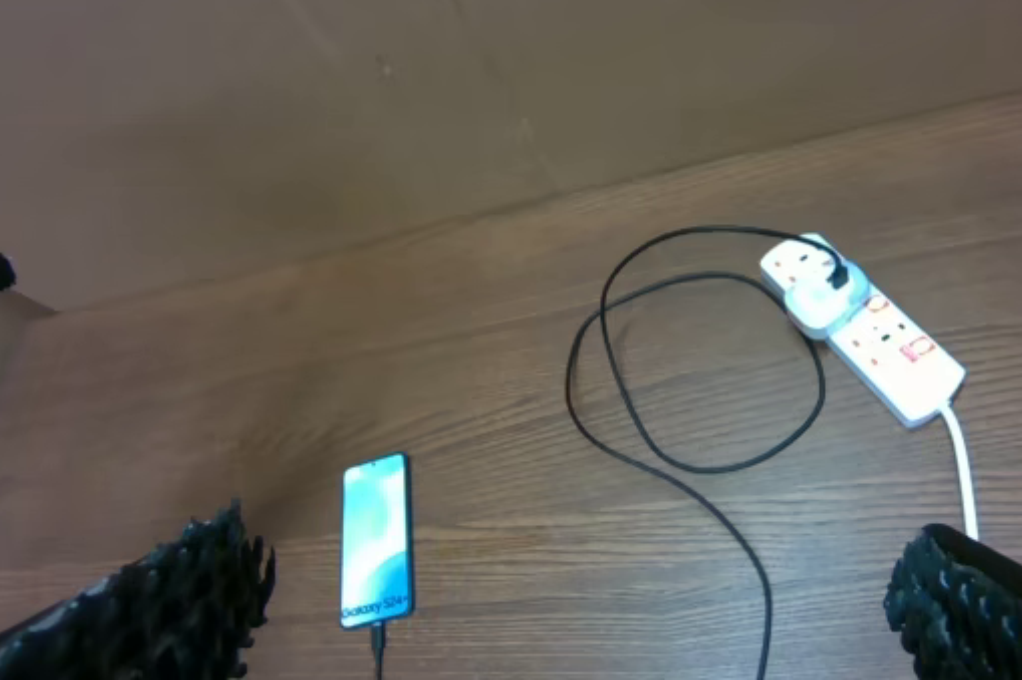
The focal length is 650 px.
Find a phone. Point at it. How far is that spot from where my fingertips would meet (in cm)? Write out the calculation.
Where the fingertips would meet: pixel (593, 555), depth ~ 9.5 cm
Phone: pixel (374, 510), depth ~ 65.4 cm
Ahead = object depth - fingertip depth = 65.4 - 9.5 = 55.9 cm
Right of the fingertips ~ -22.2 cm
Down from the fingertips ~ 16.1 cm
Distance = sqrt(ahead**2 + right**2 + down**2) = sqrt(55.9**2 + (-22.2)**2 + 16.1**2) = 62.3 cm
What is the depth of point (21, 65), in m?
0.621
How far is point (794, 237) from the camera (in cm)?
63.7
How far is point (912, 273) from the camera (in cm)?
61.2
